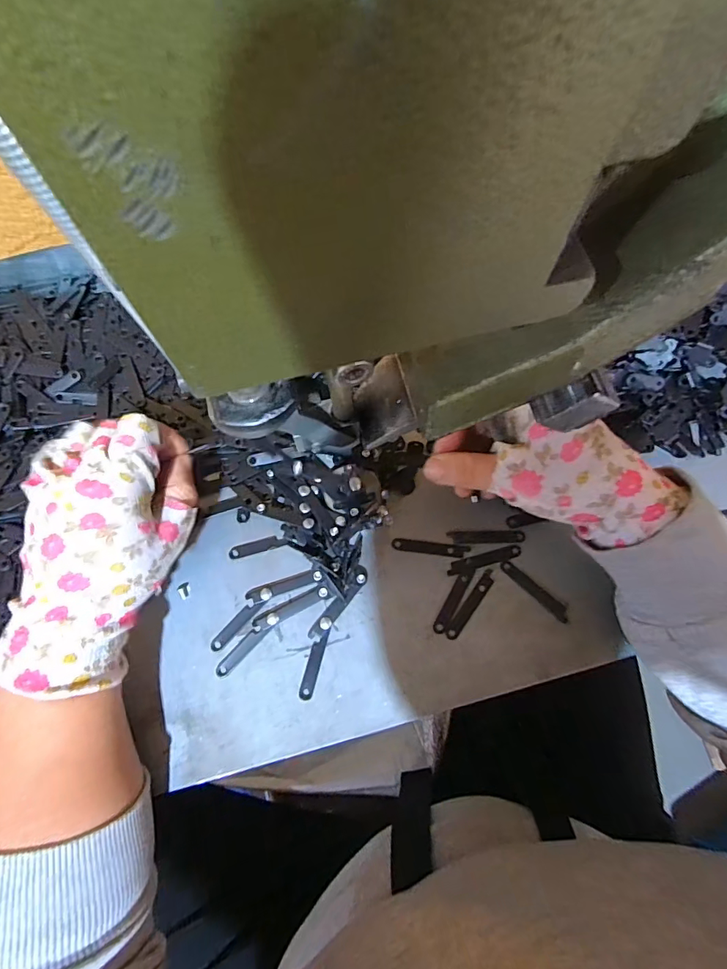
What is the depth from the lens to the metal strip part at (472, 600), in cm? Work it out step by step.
Edges: (492, 571), (447, 639)
Actual size across the view ≈ 5.5 cm
Apparent size = sqrt((492 - 447)^2 + (639 - 571)^2) = 82 px
Focal length ≈ 460 px
Distance = focal length * actual size / apparent size = 460 * 5.5 / 82 = 30.9 cm
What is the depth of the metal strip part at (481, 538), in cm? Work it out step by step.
Edges: (449, 538), (525, 535)
Actual size across the view ≈ 5.3 cm
Apparent size = sqrt((525 - 449)^2 + (538 - 535)^2) = 76 px
Distance = focal length * actual size / apparent size = 460 * 5.3 / 76 = 32.1 cm
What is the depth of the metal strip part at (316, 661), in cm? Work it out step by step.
Edges: (323, 632), (304, 701)
Actual size across the view ≈ 4.7 cm
Apparent size = sqrt((323 - 304)^2 + (701 - 632)^2) = 72 px
Distance = focal length * actual size / apparent size = 460 * 4.7 / 72 = 30.0 cm
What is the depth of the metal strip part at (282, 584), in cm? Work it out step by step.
Edges: (246, 600), (319, 572)
Actual size across the view ≈ 5.3 cm
Apparent size = sqrt((319 - 246)^2 + (600 - 572)^2) = 78 px
Distance = focal length * actual size / apparent size = 460 * 5.3 / 78 = 31.3 cm
